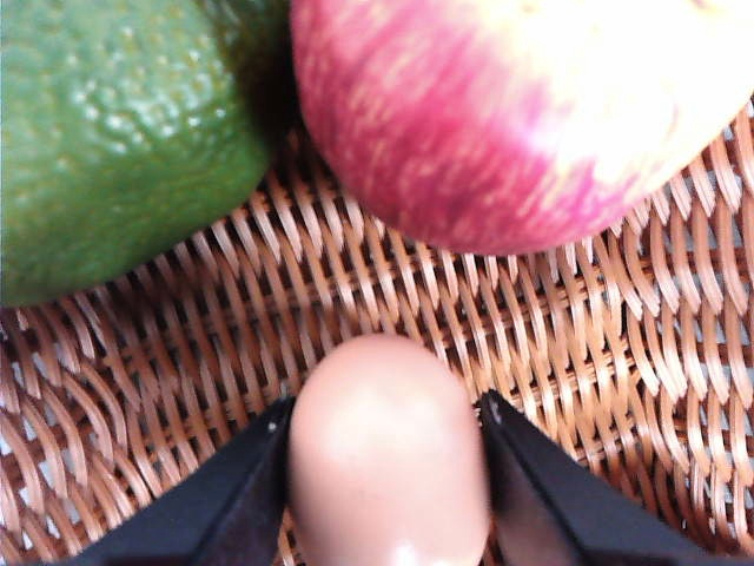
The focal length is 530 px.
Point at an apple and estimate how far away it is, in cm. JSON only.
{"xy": [530, 118], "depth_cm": 6.2}
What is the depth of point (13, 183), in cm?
7.7
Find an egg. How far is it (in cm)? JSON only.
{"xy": [389, 448], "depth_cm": 9.9}
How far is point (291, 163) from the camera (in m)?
0.126
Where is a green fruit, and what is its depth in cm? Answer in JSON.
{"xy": [119, 142], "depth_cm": 7.9}
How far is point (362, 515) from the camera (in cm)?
9.9
